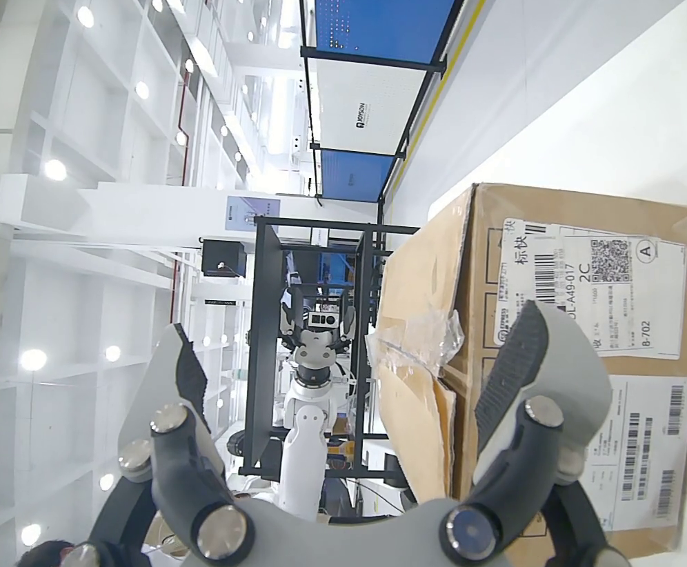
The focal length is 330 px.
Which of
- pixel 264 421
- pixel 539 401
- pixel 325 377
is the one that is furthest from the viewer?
pixel 264 421

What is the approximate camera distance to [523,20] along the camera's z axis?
1.565 metres

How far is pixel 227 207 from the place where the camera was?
387.1cm

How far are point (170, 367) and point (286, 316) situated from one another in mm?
464

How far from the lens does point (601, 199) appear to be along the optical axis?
8.21 inches

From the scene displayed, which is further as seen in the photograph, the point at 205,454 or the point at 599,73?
the point at 599,73

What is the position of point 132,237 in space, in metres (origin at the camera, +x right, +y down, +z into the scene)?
(-2.321, -0.481, 3.784)

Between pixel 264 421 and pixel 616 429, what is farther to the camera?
pixel 264 421

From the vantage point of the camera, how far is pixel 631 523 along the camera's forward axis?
0.194 metres

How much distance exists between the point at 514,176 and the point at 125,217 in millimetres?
4284

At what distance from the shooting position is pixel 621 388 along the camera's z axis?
0.649 feet

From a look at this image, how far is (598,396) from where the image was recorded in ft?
0.231

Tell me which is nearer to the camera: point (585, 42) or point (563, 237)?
point (563, 237)

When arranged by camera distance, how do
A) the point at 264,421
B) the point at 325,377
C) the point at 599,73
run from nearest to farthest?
1. the point at 599,73
2. the point at 325,377
3. the point at 264,421

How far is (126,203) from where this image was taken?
3771 mm

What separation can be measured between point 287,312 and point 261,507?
1.636 feet

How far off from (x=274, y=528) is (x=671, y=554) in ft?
1.021

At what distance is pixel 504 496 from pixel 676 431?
24.0 centimetres

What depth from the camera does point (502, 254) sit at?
21.1cm

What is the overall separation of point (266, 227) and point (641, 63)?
3.041 feet

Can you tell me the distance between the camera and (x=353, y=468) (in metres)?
0.938

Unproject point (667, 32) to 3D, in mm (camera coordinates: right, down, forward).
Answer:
(244, -191, 216)

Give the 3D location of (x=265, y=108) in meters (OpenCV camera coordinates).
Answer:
(-1.334, -2.922, 5.712)
